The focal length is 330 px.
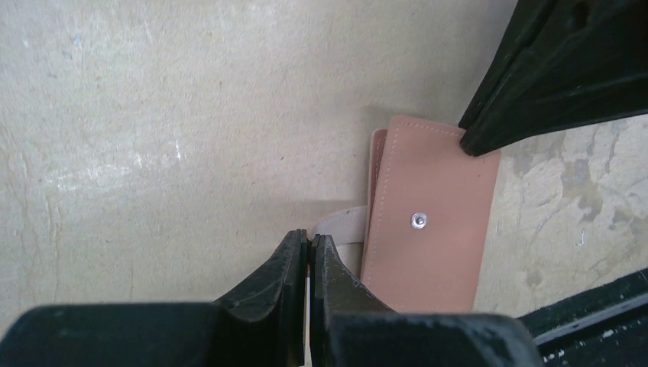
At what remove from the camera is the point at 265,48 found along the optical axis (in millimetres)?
168

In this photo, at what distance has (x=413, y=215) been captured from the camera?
0.18 m

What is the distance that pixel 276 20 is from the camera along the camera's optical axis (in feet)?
0.55

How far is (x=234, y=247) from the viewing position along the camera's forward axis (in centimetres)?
17.6

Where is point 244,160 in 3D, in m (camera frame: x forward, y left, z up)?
(0.172, 0.043, 0.013)

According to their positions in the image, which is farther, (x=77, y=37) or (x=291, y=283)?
(x=77, y=37)

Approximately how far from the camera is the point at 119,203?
16.1 cm

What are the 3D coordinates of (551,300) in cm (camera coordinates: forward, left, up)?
(23.3, -15.9, -8.2)

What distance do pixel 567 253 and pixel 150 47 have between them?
28.9cm

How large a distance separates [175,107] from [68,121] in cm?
4.7

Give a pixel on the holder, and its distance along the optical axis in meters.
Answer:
(427, 237), 0.179 meters

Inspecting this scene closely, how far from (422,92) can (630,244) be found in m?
0.20

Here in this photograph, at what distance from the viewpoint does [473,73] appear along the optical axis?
0.20 metres

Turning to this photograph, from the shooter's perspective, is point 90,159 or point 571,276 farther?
point 571,276

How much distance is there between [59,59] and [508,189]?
255mm

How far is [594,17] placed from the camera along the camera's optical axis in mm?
105

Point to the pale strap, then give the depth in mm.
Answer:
(340, 223), 186 mm

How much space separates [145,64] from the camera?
0.513ft

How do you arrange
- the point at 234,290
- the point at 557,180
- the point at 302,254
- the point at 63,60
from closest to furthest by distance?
the point at 234,290, the point at 302,254, the point at 63,60, the point at 557,180
